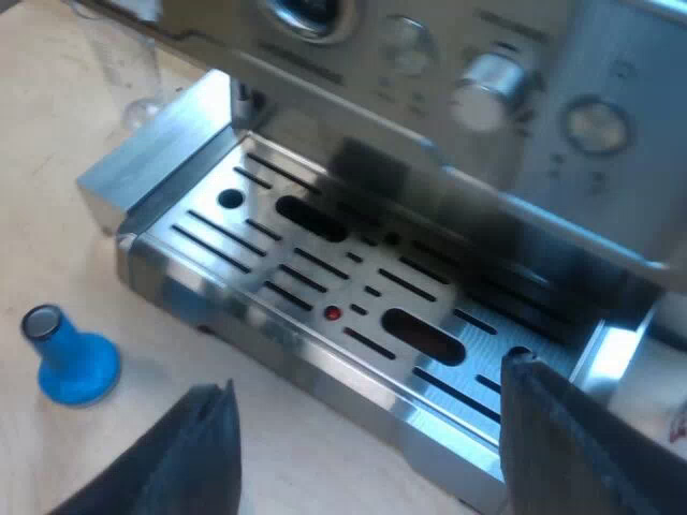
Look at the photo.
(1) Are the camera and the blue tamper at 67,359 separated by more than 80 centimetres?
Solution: No.
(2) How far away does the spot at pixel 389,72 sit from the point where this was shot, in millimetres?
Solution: 214 millimetres.
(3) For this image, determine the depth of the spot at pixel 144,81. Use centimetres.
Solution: 52.7 centimetres.
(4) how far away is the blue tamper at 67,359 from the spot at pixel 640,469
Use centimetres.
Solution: 38.7 centimetres.
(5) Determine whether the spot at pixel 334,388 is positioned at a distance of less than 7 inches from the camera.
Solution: No.
